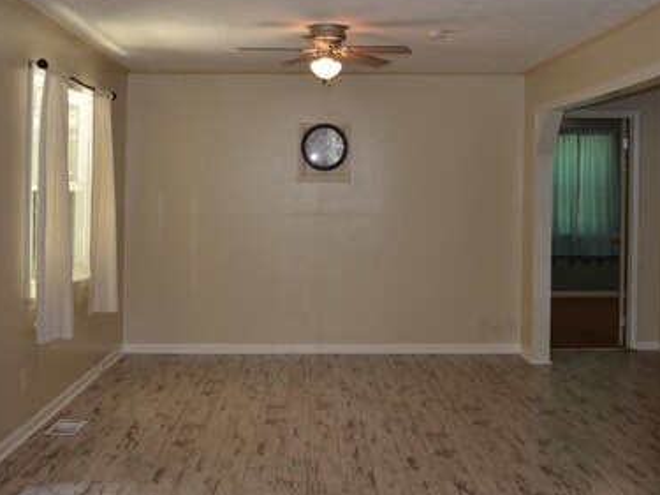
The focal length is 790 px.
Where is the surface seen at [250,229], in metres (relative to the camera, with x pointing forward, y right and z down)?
(7.03, -0.70, -0.16)

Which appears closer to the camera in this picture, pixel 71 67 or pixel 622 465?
pixel 622 465

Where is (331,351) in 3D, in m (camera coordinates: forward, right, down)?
(7.09, 0.02, 0.92)

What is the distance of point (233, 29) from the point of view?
5022 mm

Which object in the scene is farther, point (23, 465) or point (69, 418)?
point (69, 418)

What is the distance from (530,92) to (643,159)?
136 centimetres

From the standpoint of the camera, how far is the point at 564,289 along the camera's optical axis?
11.1m

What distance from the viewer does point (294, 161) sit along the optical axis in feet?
23.1

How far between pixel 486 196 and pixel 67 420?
3.99 metres

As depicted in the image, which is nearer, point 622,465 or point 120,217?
point 622,465

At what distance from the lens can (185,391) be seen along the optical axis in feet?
18.8

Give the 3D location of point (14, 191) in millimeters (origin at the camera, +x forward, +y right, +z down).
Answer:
(4315, -1714, -307)

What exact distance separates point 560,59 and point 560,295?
223 inches

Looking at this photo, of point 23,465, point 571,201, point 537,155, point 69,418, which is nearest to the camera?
point 23,465

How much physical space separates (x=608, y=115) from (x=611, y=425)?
3447 mm

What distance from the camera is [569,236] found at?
10971mm

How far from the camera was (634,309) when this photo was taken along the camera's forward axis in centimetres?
739

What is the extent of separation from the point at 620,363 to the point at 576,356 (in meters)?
0.42

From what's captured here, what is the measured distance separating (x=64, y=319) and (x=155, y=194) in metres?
2.40

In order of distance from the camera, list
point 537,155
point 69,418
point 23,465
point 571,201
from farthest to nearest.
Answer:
1. point 571,201
2. point 537,155
3. point 69,418
4. point 23,465

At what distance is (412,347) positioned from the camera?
710 centimetres

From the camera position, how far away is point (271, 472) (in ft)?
13.4

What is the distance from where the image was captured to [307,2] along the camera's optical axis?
4321 mm
